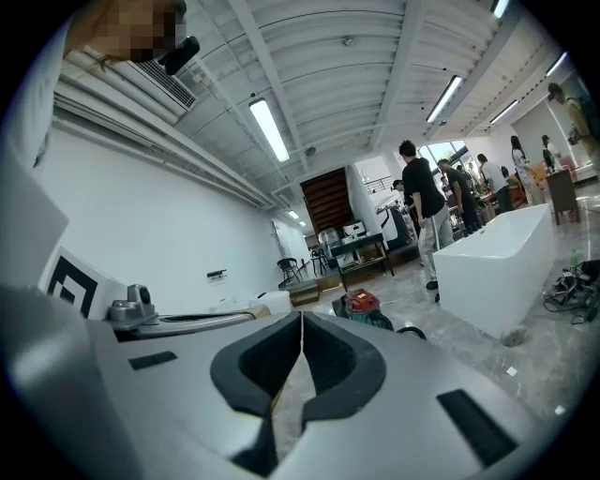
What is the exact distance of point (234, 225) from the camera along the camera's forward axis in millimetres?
2570

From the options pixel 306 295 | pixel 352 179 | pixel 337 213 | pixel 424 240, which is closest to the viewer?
pixel 424 240

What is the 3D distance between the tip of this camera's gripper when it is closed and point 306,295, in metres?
2.90

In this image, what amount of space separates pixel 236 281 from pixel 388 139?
4.56m

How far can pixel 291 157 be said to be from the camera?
2658 millimetres

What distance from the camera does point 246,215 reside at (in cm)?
314.6

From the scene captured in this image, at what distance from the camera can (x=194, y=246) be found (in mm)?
1537

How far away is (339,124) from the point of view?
81.85 inches

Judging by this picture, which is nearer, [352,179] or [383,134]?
[383,134]

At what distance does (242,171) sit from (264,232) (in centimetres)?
177.3

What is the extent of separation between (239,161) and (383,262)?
3.53 meters

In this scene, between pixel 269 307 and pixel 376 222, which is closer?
pixel 269 307

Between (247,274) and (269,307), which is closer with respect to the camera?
(269,307)

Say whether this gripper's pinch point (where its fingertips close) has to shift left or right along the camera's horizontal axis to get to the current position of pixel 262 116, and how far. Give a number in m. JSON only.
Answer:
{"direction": "left", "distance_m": 0.429}

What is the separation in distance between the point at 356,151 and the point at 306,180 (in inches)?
57.71

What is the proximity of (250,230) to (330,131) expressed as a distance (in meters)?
2.64

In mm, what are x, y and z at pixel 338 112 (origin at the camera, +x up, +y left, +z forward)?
(2114, -599, 1788)

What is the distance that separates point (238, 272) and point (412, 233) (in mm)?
4083

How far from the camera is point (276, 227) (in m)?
4.66

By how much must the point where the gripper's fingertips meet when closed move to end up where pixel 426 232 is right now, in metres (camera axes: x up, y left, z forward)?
(0.158, -1.466, 1.247)

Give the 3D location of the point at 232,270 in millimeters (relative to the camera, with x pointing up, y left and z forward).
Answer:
(-456, 1098, 2103)

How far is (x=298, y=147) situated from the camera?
7.197ft

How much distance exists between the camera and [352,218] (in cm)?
480.2

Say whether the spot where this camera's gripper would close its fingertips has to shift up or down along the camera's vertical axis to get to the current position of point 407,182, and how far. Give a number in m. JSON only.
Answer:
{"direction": "up", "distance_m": 0.730}

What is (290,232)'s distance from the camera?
5.76 metres

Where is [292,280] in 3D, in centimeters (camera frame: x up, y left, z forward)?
(-113.8, 29.1, 404.6)

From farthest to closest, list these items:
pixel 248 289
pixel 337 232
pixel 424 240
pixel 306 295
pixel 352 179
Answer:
pixel 337 232
pixel 352 179
pixel 306 295
pixel 248 289
pixel 424 240
